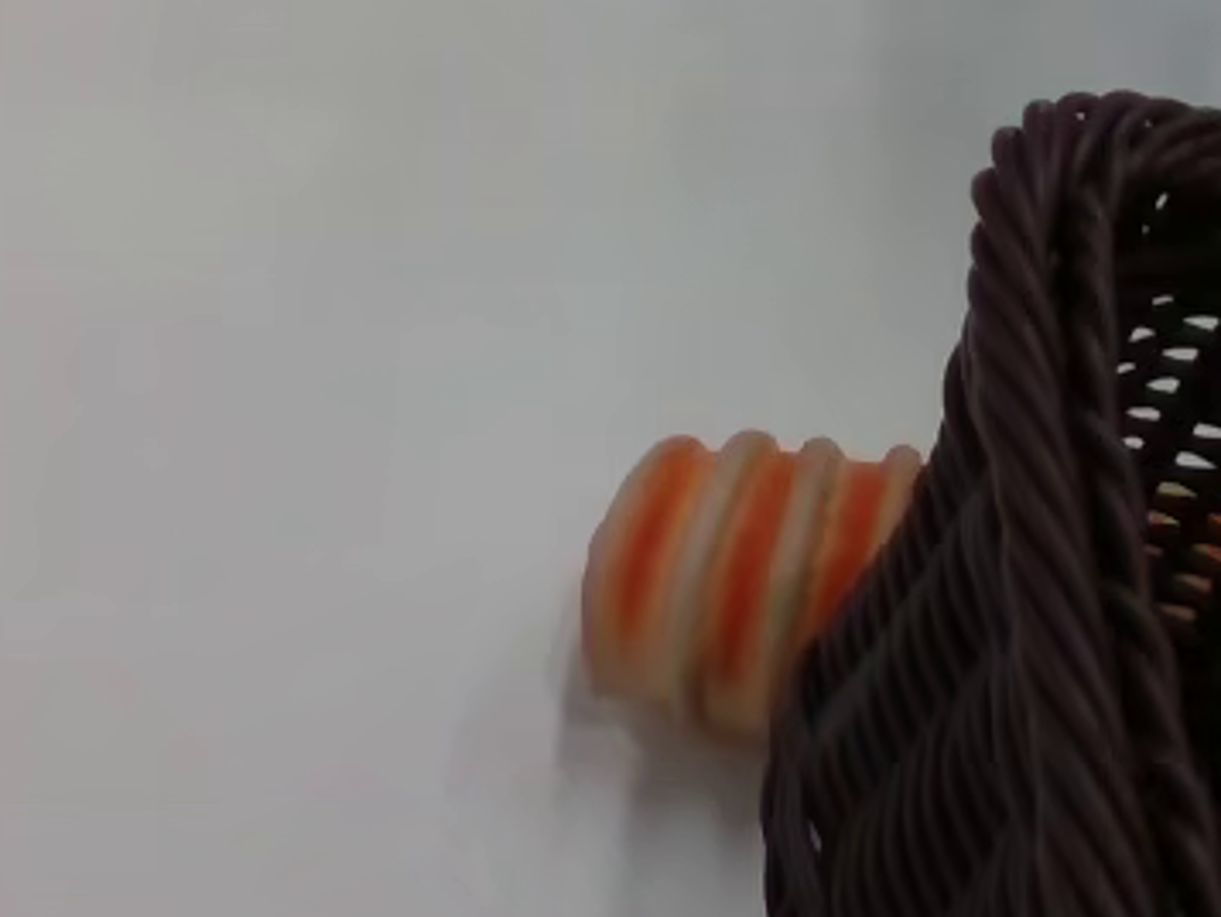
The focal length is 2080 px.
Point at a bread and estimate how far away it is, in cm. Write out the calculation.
Location: (747, 573)
Edges: (636, 702), (793, 449)
Apparent size = sqrt((793 - 636)^2 + (702 - 449)^2) = 298 px
True size ≈ 5.3 cm
Depth = focal length * true size / apparent size = 2080 * 5.3 / 298 = 37.0 cm
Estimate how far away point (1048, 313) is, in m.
0.255
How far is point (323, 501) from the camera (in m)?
0.430
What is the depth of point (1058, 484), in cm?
23.8
